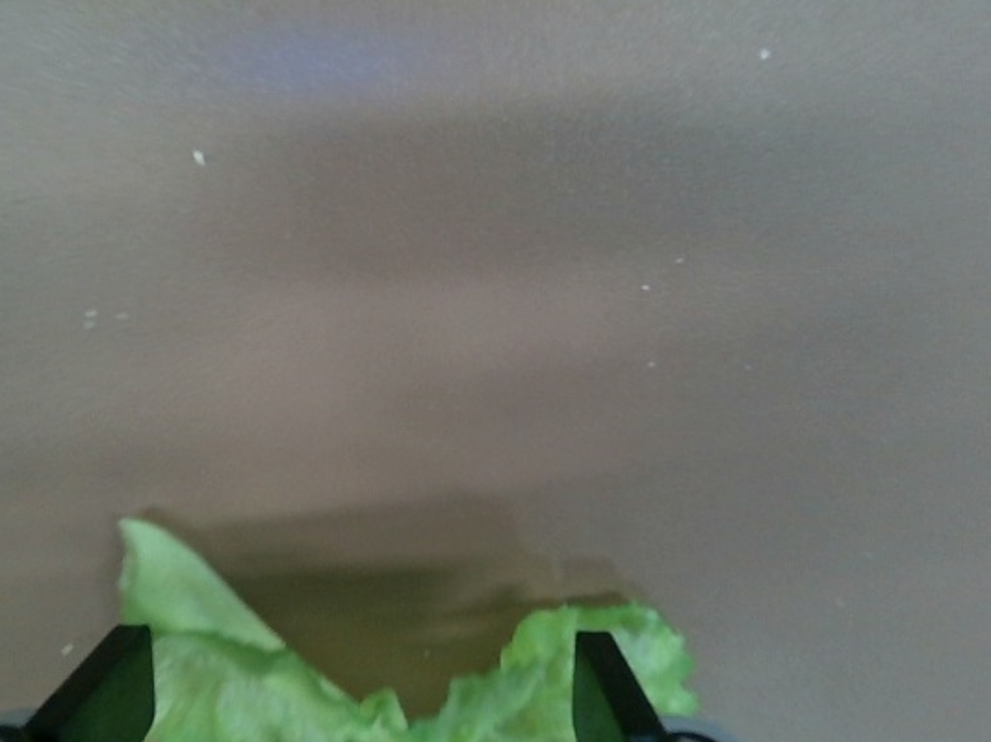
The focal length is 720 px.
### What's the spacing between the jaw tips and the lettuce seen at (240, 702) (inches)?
1.5 inches in a straight line.

